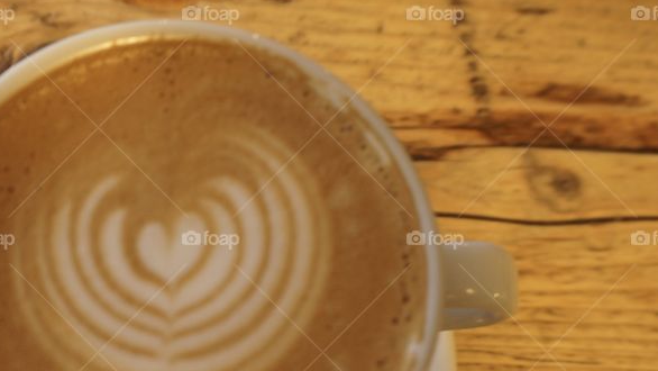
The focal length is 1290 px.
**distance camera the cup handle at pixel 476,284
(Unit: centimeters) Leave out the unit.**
26.1

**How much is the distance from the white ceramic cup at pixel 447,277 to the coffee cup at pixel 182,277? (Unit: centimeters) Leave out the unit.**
5.4

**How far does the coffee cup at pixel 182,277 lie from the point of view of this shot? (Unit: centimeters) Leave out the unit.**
26.1

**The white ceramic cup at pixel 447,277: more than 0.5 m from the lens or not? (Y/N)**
N

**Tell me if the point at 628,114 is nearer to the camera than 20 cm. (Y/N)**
N

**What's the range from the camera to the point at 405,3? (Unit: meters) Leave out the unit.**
0.336

